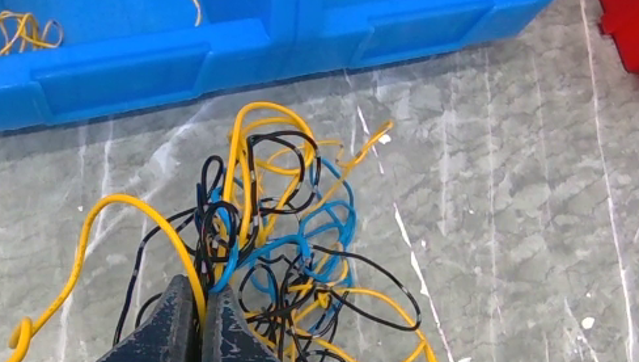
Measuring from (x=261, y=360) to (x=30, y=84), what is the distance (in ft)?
0.556

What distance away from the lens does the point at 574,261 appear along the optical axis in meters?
0.328

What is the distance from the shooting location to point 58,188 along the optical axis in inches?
9.75

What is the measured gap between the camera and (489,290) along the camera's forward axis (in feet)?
0.991

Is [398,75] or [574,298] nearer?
[574,298]

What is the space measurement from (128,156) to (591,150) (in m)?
0.272

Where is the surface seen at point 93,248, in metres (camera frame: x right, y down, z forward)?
(-0.102, 0.030, 0.242)

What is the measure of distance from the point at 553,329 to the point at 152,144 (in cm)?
22.4

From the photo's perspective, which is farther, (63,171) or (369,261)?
(369,261)

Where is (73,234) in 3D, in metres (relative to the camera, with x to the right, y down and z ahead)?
(-0.111, 0.024, 0.241)

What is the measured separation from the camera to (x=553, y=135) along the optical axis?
1.187 ft

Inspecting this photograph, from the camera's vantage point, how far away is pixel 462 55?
0.366m

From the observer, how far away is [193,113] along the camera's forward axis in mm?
288

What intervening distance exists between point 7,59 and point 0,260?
85 mm

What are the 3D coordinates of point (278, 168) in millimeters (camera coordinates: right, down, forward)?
(-22, -6, 289)

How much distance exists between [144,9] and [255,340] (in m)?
0.247

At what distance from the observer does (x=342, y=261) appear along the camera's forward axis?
0.922ft

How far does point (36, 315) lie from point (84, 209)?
0.053 meters

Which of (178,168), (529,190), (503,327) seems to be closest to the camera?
(178,168)

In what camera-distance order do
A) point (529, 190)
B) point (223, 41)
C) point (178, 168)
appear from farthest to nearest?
point (529, 190), point (178, 168), point (223, 41)

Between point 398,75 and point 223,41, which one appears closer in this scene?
point 223,41

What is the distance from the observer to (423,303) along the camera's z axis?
11.28 inches

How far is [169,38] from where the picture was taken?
0.770 ft
